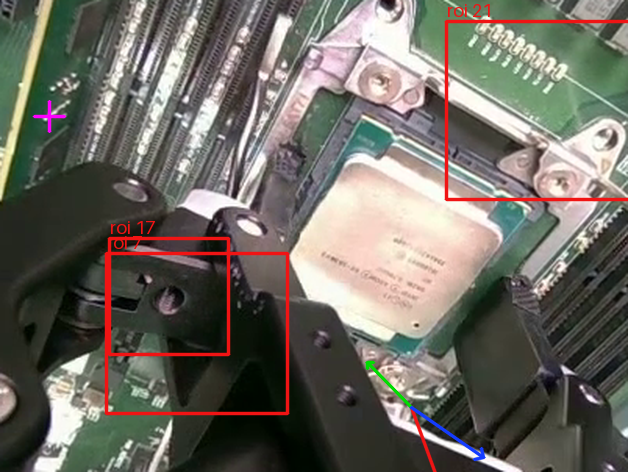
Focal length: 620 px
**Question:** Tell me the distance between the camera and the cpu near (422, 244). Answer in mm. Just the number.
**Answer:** 145

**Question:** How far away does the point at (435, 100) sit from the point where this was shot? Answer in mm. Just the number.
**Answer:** 134

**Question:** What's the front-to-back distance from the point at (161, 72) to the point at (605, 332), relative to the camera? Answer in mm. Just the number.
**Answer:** 26

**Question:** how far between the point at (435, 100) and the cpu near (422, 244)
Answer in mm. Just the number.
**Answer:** 33

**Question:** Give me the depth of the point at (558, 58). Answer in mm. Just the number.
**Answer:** 129

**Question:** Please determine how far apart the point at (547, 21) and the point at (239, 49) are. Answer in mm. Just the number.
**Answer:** 63

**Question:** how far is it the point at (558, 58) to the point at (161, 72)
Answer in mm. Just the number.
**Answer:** 83

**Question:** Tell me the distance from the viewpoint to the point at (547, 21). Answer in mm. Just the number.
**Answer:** 125

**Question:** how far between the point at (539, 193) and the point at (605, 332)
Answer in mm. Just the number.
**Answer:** 51

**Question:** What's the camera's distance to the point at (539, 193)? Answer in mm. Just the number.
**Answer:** 138

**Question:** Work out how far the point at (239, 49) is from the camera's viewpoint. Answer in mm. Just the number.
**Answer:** 132

